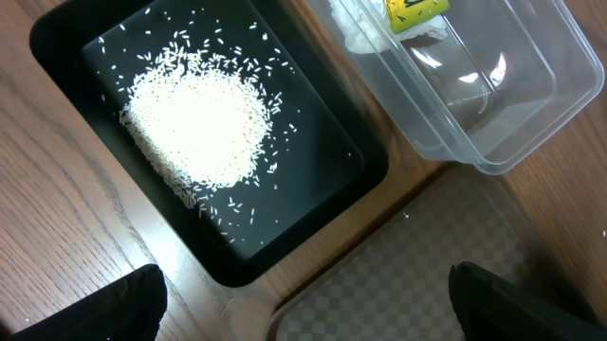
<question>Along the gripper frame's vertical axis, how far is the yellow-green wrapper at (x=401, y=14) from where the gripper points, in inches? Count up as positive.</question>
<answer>3.1</answer>
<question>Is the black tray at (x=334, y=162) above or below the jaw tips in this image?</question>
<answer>above</answer>
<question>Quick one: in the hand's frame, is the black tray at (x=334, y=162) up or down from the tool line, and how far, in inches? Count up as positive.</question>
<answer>-2.2</answer>
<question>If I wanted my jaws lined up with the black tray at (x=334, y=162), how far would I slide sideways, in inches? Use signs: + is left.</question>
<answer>-1.1</answer>
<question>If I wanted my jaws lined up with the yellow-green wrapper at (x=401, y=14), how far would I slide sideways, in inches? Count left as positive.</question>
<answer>-3.4</answer>
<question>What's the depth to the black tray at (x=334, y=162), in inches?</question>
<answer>12.1</answer>
